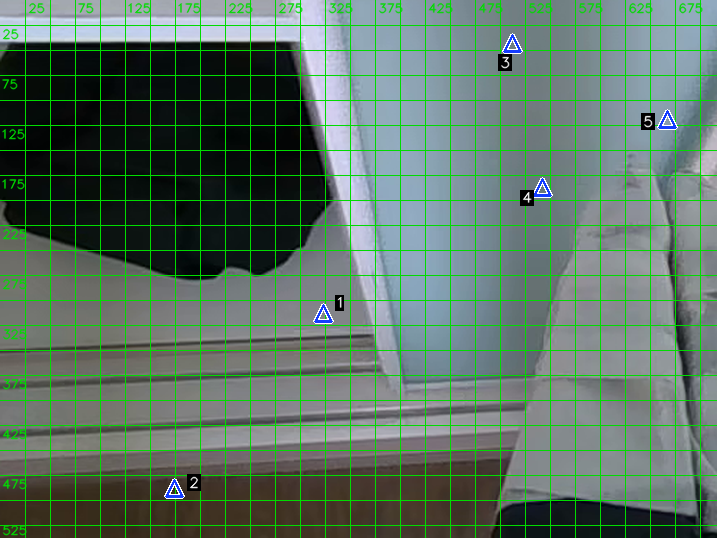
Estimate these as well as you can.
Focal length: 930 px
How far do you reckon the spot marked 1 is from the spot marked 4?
45.9 centimeters.
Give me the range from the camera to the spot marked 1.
86.3 centimeters.
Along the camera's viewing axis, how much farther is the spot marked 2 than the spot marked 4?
46.5 centimeters.
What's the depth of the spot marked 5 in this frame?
36.2 centimeters.
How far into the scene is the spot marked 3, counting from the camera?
32.4 centimeters.
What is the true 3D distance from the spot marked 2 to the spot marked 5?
65.2 centimeters.
